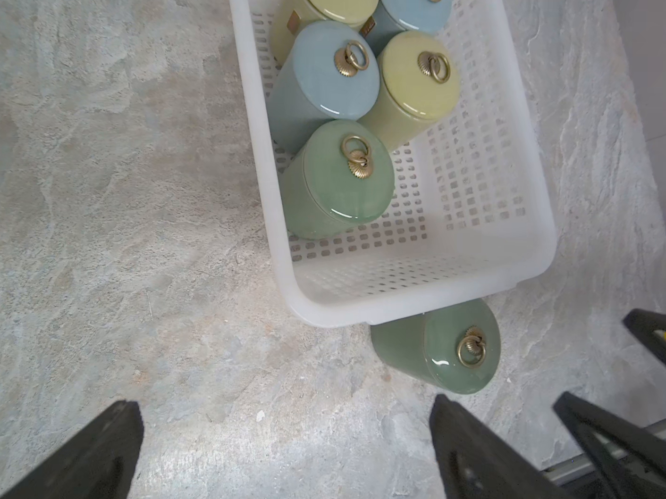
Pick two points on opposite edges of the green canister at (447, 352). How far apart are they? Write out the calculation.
Physical size ≈ 9.2 cm
Endpoints: (393, 366), (500, 339)
Apparent size = sqrt((500 - 393)^2 + (366 - 339)^2) = 110 px
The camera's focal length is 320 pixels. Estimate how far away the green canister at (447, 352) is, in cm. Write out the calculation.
Distance from the camera = focal length * physical size / apparent size = 320 * 9.2 / 110 = 26.8 cm
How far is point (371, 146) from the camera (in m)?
0.243
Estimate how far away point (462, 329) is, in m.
0.256
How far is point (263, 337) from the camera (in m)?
0.296
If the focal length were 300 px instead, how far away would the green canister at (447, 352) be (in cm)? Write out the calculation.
Distance from the camera = focal length * physical size / apparent size = 300 * 9.2 / 110 = 25.1 cm
